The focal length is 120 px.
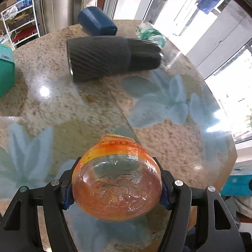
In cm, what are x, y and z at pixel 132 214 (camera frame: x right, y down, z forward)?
(0.5, 5.9, 6.4)

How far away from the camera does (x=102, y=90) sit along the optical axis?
20.5 centimetres

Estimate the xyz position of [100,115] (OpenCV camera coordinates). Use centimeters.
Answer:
(-4.2, -1.7, 19.1)

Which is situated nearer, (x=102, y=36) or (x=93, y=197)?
(x=93, y=197)

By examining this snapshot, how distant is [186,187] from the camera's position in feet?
0.218

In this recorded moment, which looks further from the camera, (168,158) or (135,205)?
(168,158)

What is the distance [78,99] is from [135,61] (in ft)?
0.383

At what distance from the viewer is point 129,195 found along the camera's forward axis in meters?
0.063

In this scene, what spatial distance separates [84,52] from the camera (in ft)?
0.441

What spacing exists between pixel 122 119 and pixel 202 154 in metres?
0.201

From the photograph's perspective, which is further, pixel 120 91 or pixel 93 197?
pixel 120 91

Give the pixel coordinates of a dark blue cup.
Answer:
(97, 21)

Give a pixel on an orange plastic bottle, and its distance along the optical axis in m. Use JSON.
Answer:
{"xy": [116, 186], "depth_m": 0.061}

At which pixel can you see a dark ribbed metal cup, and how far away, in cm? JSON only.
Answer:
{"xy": [109, 57], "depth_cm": 15.4}

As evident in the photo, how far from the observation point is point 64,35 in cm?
22.7

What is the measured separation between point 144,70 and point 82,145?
8.04 inches

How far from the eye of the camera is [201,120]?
0.255 metres

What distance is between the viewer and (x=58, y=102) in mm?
178

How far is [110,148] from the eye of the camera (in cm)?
6.7

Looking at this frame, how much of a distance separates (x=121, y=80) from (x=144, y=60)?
0.060m
